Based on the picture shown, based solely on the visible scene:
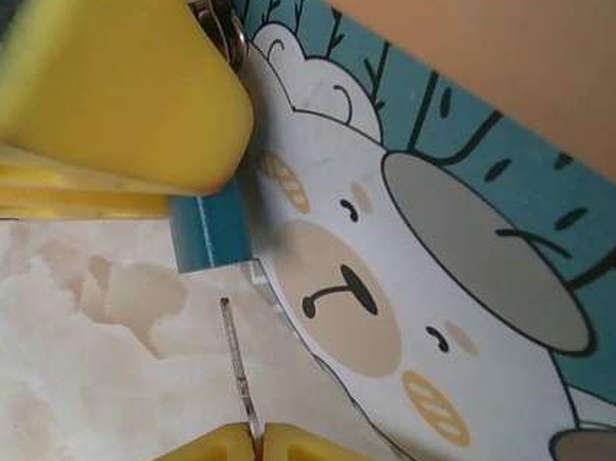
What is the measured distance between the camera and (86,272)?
0.629 feet

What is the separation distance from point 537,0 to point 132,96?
45mm

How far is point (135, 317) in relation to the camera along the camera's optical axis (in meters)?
0.183

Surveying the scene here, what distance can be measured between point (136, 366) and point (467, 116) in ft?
0.475

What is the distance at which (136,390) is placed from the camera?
17.2 centimetres

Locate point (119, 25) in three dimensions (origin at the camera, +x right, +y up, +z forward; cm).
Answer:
(-2.2, 2.4, 6.4)

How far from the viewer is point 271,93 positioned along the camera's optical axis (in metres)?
0.088

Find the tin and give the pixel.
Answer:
(467, 250)

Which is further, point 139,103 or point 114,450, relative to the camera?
point 114,450

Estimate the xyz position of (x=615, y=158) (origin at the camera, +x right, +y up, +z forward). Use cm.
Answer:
(2.7, 0.6, 5.2)

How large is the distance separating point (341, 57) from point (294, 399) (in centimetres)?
12.1

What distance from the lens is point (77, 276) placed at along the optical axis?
0.191 meters

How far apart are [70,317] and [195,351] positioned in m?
0.046

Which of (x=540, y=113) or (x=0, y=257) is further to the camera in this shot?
(x=0, y=257)

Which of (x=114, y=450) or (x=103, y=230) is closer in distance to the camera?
(x=114, y=450)

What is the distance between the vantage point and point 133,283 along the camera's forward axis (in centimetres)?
18.9

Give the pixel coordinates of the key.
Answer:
[239, 366]

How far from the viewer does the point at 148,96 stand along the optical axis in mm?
70

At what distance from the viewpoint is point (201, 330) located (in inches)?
7.09

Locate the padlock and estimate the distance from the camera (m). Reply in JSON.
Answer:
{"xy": [207, 230], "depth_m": 0.090}
